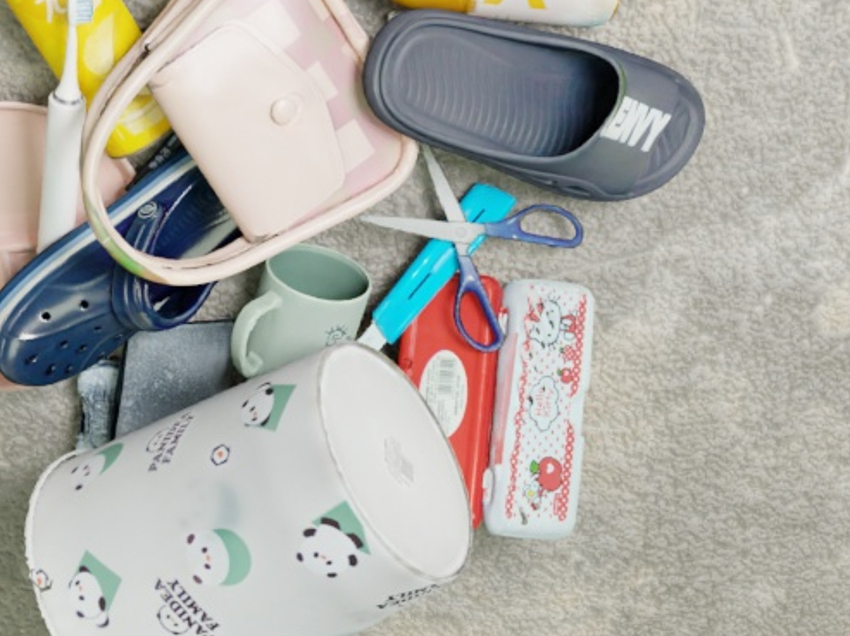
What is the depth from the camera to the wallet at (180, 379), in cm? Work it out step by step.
Edges: (114, 437), (231, 324)
Actual span across the line of sight ≈ 13.0 cm
Apparent span = √((231 - 114)² + (437 - 324)²) = 163 px
Focal length ≈ 1580 px
Distance from the camera = focal length · actual span / apparent span = 1580 · 13.0 / 163 = 126.0 cm
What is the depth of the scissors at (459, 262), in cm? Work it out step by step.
Edges: (365, 221), (579, 221)
Actual span across the line of sight ≈ 16.0 cm
Apparent span = 579 - 365 = 214 px
Distance from the camera = focal length · actual span / apparent span = 1580 · 16.0 / 214 = 118.1 cm
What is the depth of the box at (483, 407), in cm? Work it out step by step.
Edges: (488, 278), (490, 534)
Actual span across the line of sight ≈ 19.7 cm
Apparent span = √((490 - 488)² + (534 - 278)²) = 256 px
Distance from the camera = focal length · actual span / apparent span = 1580 · 19.7 / 256 = 121.6 cm
